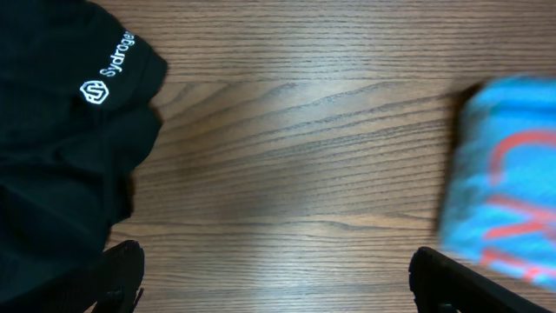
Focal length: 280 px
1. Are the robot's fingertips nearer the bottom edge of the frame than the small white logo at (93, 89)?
Yes.
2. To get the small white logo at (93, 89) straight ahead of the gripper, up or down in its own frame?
Up.
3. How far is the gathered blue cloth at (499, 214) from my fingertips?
25.6 cm.
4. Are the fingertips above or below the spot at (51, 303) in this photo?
Above.
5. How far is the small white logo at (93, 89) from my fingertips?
17.9 cm.
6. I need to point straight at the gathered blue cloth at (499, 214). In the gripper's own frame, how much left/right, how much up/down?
20.0 cm to the right / 8.6 cm down.
